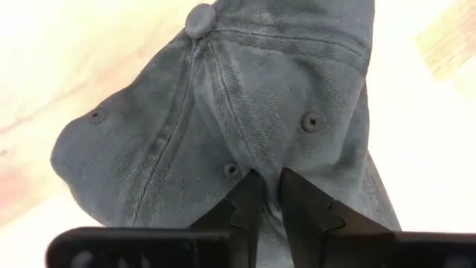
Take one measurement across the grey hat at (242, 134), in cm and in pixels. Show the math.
Actual size ~ 16.6 cm
Edges: (52, 157), (368, 120)
Apparent size = sqrt((368 - 52)**2 + (157 - 120)**2) = 318 px
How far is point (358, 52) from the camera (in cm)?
11.4
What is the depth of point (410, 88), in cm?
20.9
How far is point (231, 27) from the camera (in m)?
0.115
